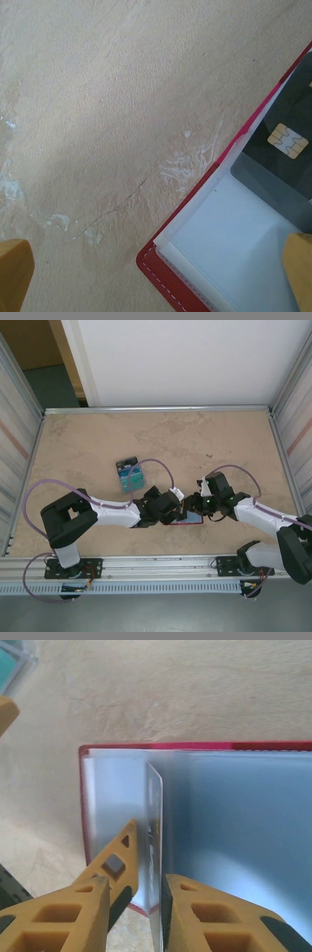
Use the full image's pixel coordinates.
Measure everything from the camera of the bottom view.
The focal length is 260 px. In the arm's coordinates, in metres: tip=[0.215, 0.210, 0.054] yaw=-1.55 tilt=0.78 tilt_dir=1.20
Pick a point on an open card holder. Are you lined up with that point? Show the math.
Open card holder: pixel (241, 835)
Going straight down, the gripper lands at: (190, 855)
Gap right in the picture ≈ 0.022 m
Gap up in the picture ≈ 0.016 m
Picture right, in the arm's axes = (cos(yaw), sin(yaw)) = (cos(-1.55), sin(-1.55)) = (0.021, -1.000)
Picture up, in the arm's axes = (-sin(yaw), cos(yaw)) = (1.000, 0.021)
Move = gap right · picture right + gap up · picture up = 0.022 · (0.021, -1.000) + 0.016 · (1.000, 0.021) = (0.016, -0.022) m
Target = tip + move = (0.215, 0.210) + (0.016, -0.022) = (0.231, 0.188) m
Distance to move = √(0.016² + (-0.022)²) = 0.027 m
Lined up (within 0.02 m)? 0.027 ≥ 0.02, so no
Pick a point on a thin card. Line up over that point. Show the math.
Thin card: pixel (155, 809)
Going straight down, the gripper lands at: (190, 855)
Gap right in the picture ≈ -0.018 m
Gap up in the picture ≈ 0.020 m
Picture right, in the arm's axes = (cos(yaw), sin(yaw)) = (cos(-1.55), sin(-1.55)) = (0.021, -1.000)
Picture up, in the arm's axes = (-sin(yaw), cos(yaw)) = (1.000, 0.021)
Move = gap right · picture right + gap up · picture up = -0.018 · (0.021, -1.000) + 0.020 · (1.000, 0.021) = (0.020, 0.018) m
Target = tip + move = (0.215, 0.210) + (0.020, 0.018) = (0.235, 0.228) m
Distance to move = √(0.020² + 0.018²) = 0.027 m
Lined up before moving (within 0.02 m)? 0.027 ≥ 0.02, so no
